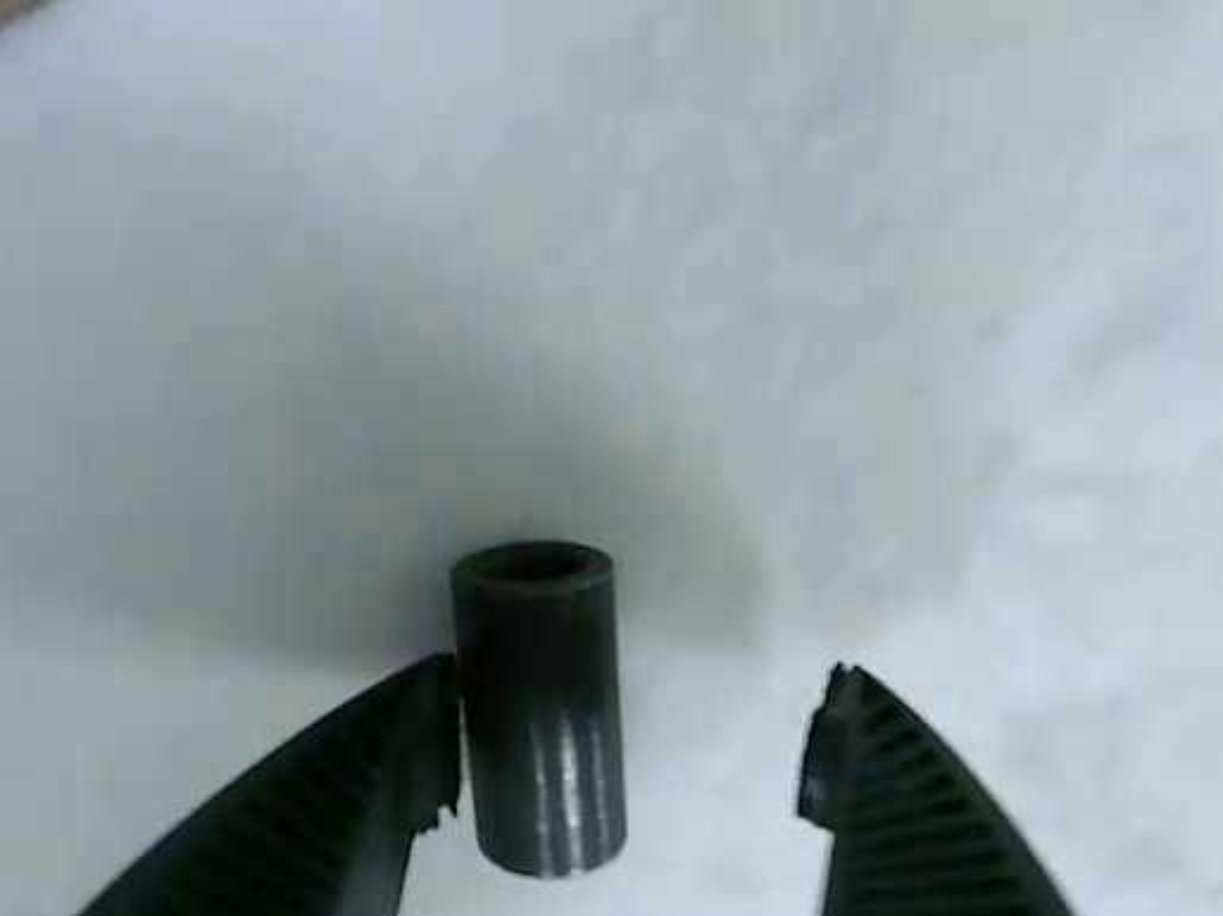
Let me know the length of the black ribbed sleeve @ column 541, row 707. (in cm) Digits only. 4.0
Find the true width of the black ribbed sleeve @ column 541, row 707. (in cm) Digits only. 1.9
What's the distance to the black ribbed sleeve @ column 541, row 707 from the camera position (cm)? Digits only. 12.2
